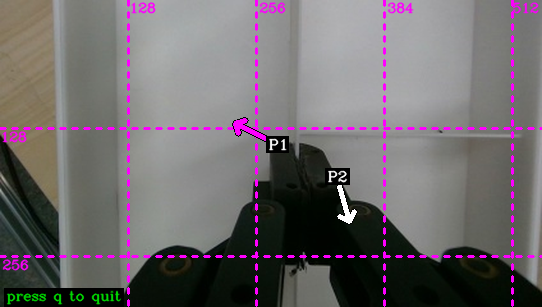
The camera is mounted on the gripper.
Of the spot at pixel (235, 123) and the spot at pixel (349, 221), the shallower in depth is the spot at pixel (349, 221).
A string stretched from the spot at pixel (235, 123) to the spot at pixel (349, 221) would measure 11.6 cm.
